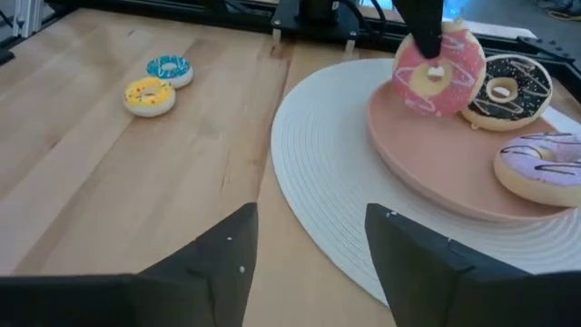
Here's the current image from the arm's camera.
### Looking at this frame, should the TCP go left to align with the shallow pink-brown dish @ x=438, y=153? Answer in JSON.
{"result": false}

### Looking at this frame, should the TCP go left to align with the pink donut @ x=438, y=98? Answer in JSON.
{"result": false}

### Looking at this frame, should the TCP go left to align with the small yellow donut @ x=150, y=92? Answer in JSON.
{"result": true}

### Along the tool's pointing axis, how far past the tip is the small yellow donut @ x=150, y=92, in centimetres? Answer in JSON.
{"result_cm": 19.9}

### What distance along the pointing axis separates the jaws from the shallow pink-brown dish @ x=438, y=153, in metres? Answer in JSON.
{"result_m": 0.166}

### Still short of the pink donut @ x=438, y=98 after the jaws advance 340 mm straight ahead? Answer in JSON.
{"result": false}

